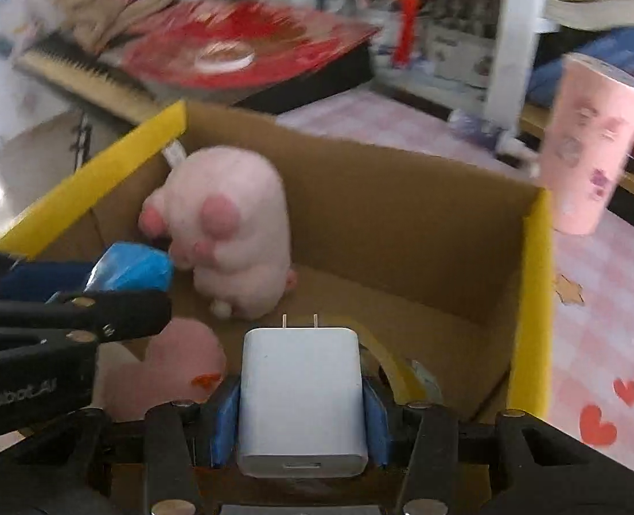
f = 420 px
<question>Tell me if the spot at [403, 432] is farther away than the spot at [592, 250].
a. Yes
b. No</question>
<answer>b.</answer>
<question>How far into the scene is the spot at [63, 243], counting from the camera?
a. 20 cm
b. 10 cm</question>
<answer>a.</answer>
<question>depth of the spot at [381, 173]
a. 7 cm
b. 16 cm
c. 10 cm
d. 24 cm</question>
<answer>d.</answer>
